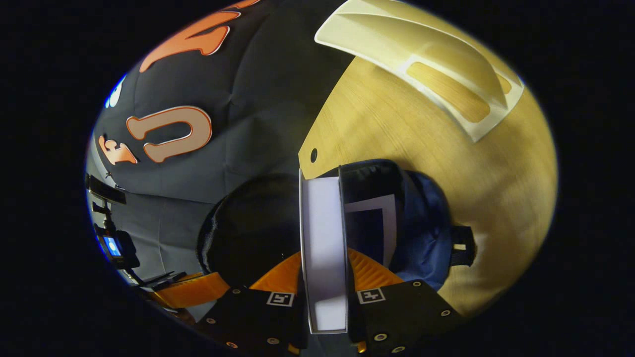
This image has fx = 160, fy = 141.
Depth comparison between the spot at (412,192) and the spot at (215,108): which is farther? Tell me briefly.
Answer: The spot at (215,108) lies farther out.
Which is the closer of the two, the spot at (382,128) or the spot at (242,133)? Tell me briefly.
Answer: The spot at (382,128).
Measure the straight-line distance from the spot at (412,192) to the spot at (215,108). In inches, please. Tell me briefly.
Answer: That's roughly 20.8 inches.
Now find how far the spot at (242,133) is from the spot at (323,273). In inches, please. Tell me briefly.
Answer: Straight line: 21.8 inches.
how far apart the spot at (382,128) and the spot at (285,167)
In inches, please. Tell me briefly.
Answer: 22.8 inches or so.
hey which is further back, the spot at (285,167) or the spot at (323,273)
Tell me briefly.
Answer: I think the spot at (285,167).
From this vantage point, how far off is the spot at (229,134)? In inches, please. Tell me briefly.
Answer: Maybe 18.7 inches.
